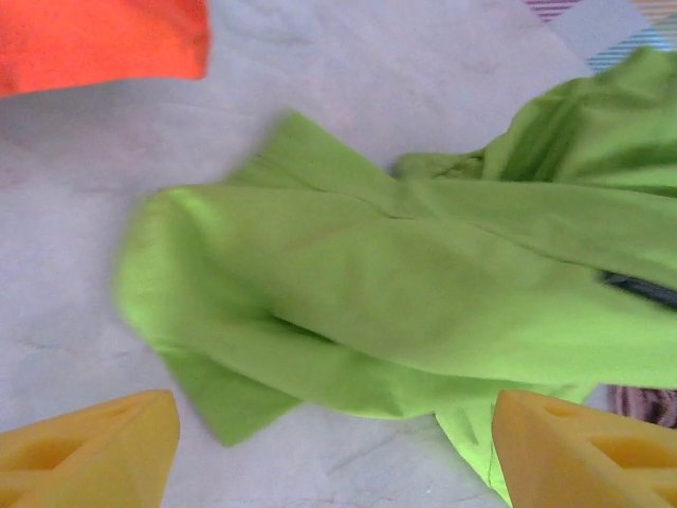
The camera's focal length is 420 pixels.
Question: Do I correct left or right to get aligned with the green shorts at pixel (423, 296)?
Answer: Right.

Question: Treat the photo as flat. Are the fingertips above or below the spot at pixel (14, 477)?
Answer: Above.

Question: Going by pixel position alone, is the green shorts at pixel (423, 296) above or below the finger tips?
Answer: Above.

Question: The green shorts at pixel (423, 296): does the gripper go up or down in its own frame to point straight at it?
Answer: Down.

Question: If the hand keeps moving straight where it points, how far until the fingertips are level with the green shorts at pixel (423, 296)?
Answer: About 4.4 inches.

